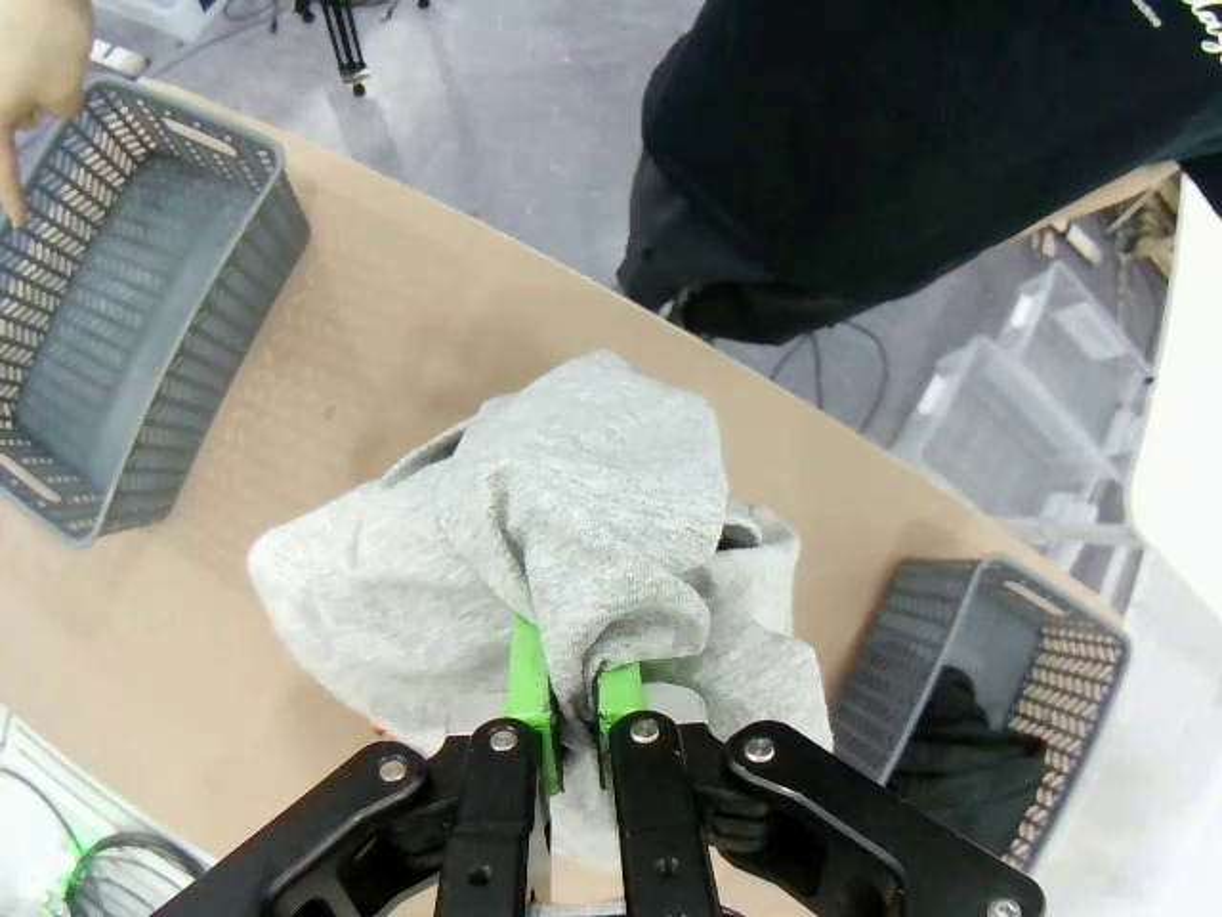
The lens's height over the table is 536 mm.
